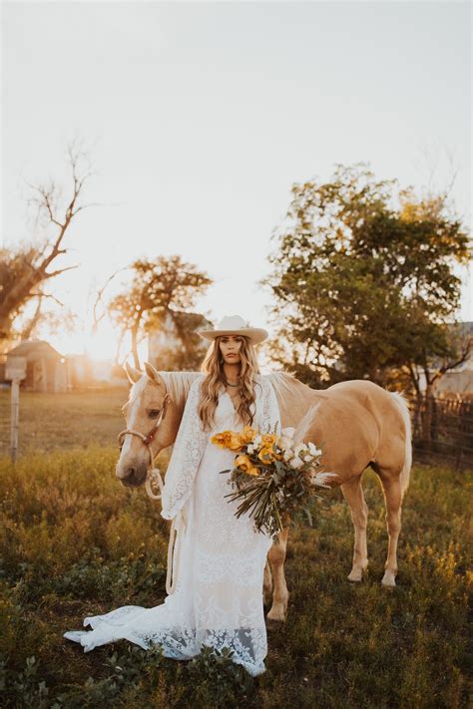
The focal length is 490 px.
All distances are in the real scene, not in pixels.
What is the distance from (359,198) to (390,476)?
9542 millimetres

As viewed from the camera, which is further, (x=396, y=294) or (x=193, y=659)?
(x=396, y=294)

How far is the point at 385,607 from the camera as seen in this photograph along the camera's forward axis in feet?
13.4

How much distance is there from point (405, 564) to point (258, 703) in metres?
2.46

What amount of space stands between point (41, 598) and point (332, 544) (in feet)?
9.90

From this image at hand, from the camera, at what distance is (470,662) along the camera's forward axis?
11.1 feet

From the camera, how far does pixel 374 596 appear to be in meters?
4.12

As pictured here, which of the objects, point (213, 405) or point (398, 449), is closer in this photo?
point (213, 405)

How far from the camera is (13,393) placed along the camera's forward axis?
896 centimetres

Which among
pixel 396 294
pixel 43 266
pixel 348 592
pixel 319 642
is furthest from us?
pixel 43 266

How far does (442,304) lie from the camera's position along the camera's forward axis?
1246cm

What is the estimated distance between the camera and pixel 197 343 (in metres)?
25.6

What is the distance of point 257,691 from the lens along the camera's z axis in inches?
116

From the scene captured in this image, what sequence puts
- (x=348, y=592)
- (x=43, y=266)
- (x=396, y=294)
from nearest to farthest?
1. (x=348, y=592)
2. (x=396, y=294)
3. (x=43, y=266)

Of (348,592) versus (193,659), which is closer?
(193,659)

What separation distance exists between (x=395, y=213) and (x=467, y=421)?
227 inches

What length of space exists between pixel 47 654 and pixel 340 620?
2160mm

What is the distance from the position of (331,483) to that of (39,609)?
2.56m

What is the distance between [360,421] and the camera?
458 cm

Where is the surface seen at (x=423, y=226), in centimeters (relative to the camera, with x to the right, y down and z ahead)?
(473, -323, 1239)

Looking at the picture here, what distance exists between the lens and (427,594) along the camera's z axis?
13.9 feet

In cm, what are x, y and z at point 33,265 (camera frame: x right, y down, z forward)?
(-920, -402, 2220)

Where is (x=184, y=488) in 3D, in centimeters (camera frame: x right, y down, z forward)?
(-34, 87, 318)
